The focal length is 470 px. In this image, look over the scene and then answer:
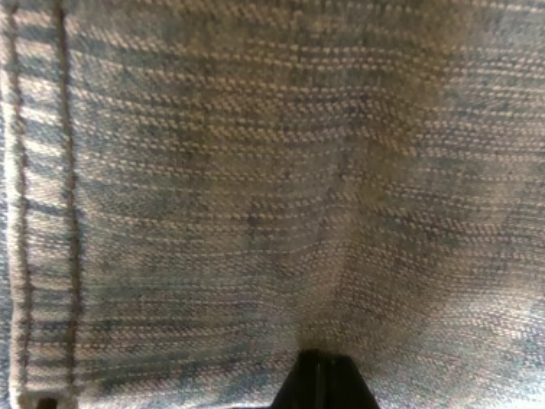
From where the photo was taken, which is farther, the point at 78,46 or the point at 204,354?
the point at 204,354

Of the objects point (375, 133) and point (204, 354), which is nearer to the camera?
point (375, 133)

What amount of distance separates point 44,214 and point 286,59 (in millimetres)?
44

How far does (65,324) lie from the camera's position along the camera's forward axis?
0.088 meters

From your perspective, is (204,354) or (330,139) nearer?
(330,139)

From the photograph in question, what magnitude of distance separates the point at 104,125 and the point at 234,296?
0.036m

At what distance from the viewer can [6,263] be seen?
81 millimetres

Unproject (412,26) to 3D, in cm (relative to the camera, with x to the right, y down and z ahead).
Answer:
(1.8, -2.3, 6.0)

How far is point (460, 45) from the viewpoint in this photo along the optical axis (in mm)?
60

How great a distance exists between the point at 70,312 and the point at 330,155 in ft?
0.177

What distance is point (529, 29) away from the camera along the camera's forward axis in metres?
0.058

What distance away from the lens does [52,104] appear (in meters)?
0.068

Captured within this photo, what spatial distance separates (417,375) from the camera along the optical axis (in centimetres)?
8.8

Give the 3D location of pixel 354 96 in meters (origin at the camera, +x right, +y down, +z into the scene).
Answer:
(0.012, -0.015, 0.066)

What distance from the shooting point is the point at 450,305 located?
79 millimetres

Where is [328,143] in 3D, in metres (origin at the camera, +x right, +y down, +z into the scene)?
(0.008, -0.009, 0.069)

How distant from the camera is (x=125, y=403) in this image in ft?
0.320

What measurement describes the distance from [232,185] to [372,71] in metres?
0.027

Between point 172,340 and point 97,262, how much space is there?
20mm

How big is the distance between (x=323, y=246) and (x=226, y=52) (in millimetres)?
34

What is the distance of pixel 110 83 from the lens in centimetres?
6.6
